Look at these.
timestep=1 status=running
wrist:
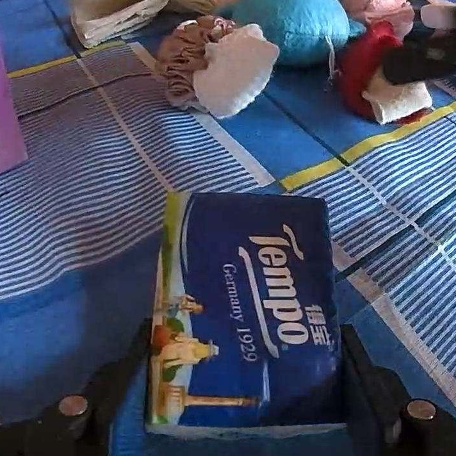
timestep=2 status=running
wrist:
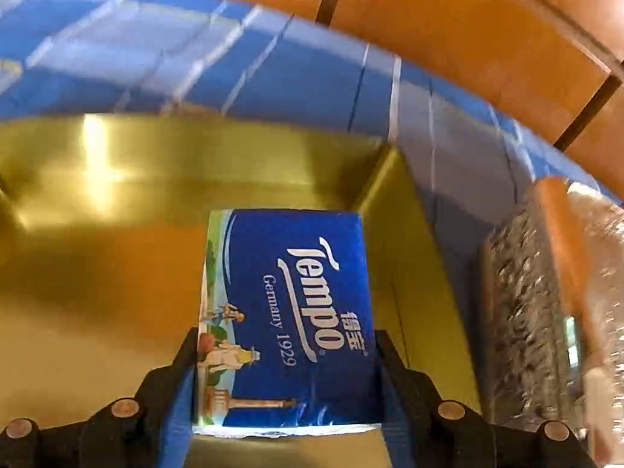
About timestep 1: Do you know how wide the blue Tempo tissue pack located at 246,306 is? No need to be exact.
0.05 meters.

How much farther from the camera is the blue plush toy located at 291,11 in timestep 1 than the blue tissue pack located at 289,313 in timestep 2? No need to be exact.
0.09 meters.

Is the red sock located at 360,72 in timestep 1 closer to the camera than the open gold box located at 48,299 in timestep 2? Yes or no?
No.

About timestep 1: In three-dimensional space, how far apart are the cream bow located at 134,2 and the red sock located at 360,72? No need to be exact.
0.16 meters.

